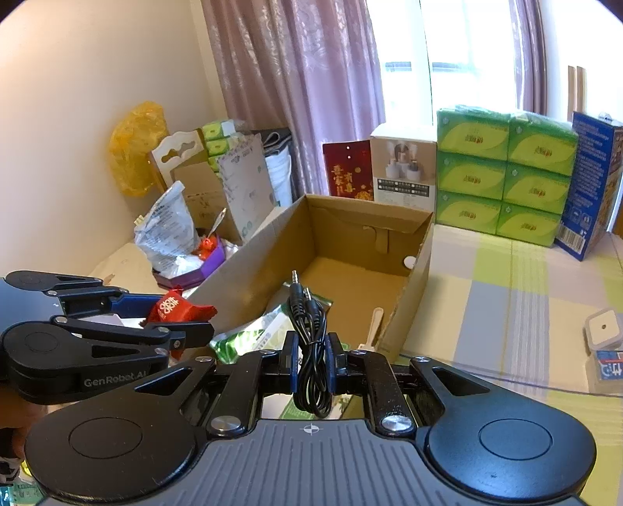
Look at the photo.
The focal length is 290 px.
The camera depth at the surface at <106, 260> is 130 cm.
The camera depth at the surface at <484, 246> is 48 cm.
Depth-wise, the surface at <428, 111> exceeds the surface at <490, 324> by 98 cm.
Of the two, the surface at <495, 81> and the surface at <367, 215>, the one nearest the camera is the surface at <367, 215>.
From where the picture was taken, the surface at <488, 473> is about 4 cm away.
The surface at <106, 260> and the surface at <428, 111> sit about 194 cm from each other.
The 3D distance between the surface at <488, 473> and the surface at <367, 215> comes to 40 cm.
